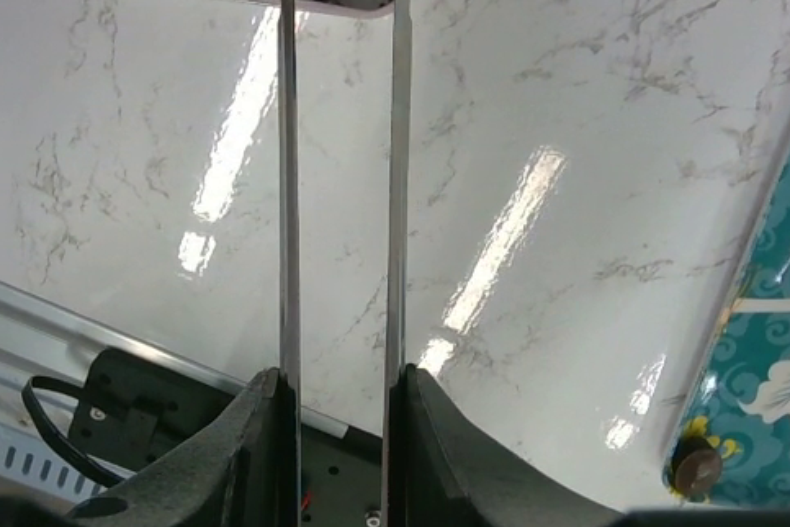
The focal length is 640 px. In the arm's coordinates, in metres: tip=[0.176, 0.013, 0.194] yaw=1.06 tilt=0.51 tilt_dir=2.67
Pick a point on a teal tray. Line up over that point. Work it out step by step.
Teal tray: at (782, 378)
Where the gripper would land: (355, 206)
Offset right in the picture ≈ 0.236 m
Offset up in the picture ≈ -0.096 m
Picture right, in the arm's axes = (cos(yaw), sin(yaw)) = (cos(1.06), sin(1.06)) = (0.489, 0.872)
Picture up, in the arm's axes = (-sin(yaw), cos(yaw)) = (-0.872, 0.489)
Move = offset right * picture right + offset up * picture up = 0.236 * (0.489, 0.872) + (-0.096) * (-0.872, 0.489) = (0.199, 0.159) m
Target = tip + move = (0.176, 0.013) + (0.199, 0.159) = (0.375, 0.172) m
Distance to move = sqrt(0.199^2 + 0.159^2) = 0.255 m
Lined up before moving (within 0.02 m)? 0.255 >= 0.02, so no
